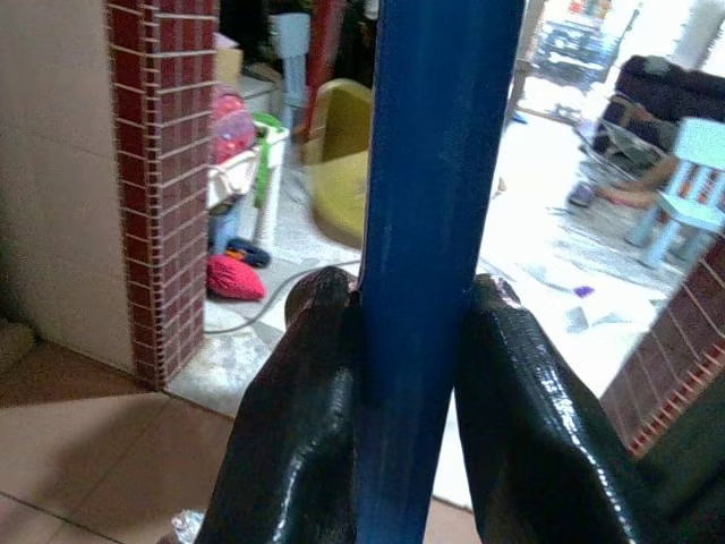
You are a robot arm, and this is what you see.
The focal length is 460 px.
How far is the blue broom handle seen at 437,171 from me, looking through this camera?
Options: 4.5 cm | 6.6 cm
6.6 cm
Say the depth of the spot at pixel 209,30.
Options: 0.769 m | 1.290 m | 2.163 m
0.769 m
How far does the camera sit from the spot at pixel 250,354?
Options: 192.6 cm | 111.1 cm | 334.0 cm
111.1 cm
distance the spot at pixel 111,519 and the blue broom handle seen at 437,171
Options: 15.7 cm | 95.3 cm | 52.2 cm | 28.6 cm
95.3 cm
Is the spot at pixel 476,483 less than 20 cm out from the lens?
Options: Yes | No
Yes
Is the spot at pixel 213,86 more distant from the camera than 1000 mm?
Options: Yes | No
No
